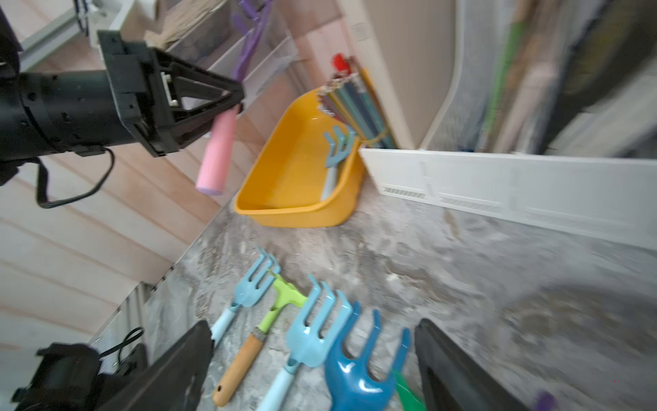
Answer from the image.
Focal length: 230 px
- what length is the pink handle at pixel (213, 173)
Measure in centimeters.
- around 8.3 centimetres
